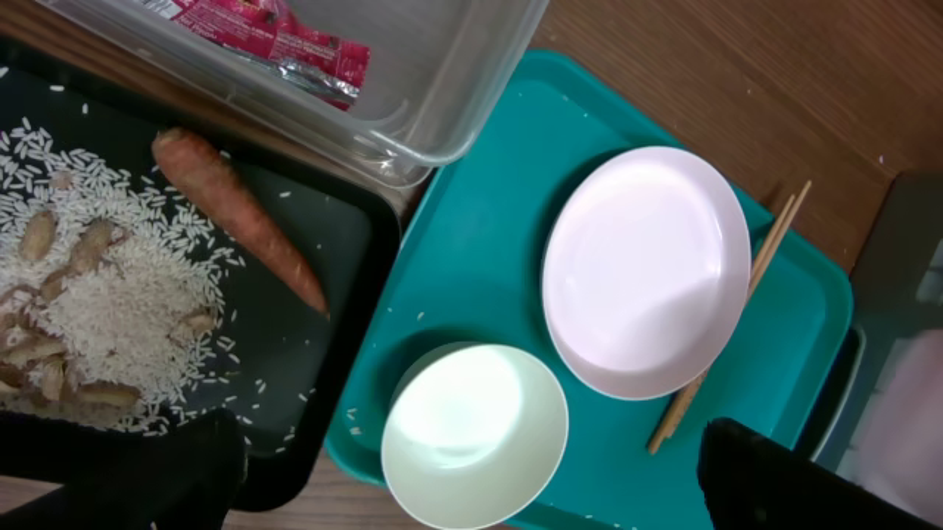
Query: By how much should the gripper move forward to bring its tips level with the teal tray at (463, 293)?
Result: ~21.2 cm
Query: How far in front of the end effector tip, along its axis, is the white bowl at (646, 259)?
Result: ~26.2 cm
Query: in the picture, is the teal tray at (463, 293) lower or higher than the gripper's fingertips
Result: higher
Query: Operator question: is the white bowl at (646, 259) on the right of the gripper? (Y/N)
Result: Y
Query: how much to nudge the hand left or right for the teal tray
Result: 0.6 cm to the left
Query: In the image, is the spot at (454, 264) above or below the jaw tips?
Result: above
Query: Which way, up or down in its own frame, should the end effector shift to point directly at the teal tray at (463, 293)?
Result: down
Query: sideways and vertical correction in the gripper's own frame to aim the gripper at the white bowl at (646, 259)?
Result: 13.3 cm to the right; 8.5 cm down
